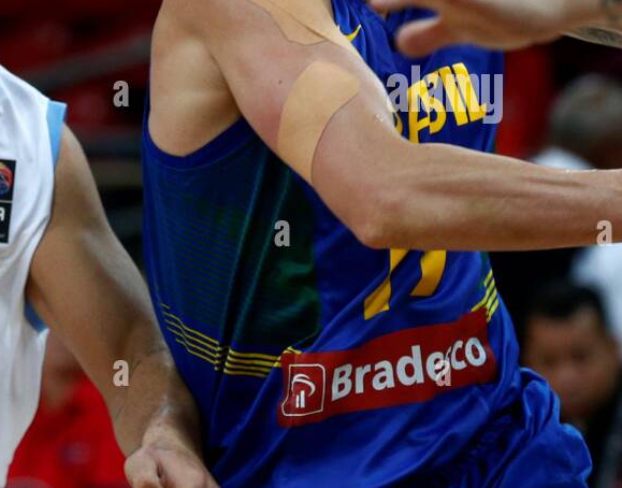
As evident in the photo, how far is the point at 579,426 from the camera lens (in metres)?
7.40

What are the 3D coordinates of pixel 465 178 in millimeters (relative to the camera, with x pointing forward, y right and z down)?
(3443, 291, -122)

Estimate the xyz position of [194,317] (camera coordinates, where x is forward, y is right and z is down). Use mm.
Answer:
(4059, -253, 160)

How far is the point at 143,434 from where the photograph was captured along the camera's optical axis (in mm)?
4063

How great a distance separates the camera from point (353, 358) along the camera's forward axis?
390 cm

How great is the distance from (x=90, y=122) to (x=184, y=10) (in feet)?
24.9

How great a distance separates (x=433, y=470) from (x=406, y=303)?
356mm

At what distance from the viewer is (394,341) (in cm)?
392

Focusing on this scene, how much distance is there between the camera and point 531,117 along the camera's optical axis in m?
10.6

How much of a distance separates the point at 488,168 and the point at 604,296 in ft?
14.9

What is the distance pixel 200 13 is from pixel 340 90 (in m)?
0.42

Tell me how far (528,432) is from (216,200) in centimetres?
84

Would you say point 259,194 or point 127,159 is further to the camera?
point 127,159

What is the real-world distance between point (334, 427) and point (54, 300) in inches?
34.1

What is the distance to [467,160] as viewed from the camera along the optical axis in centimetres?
348

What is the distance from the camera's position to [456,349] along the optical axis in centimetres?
396

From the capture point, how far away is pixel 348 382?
12.9ft

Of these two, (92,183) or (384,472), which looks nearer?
(384,472)

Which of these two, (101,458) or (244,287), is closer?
(244,287)

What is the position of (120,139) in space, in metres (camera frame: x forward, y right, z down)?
(10.12, -1.04, -0.57)

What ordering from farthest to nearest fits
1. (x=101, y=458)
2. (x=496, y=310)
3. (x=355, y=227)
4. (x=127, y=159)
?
(x=127, y=159)
(x=101, y=458)
(x=496, y=310)
(x=355, y=227)

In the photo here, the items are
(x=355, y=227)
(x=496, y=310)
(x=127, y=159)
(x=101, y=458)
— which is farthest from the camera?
(x=127, y=159)

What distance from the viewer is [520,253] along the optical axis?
26.9 feet
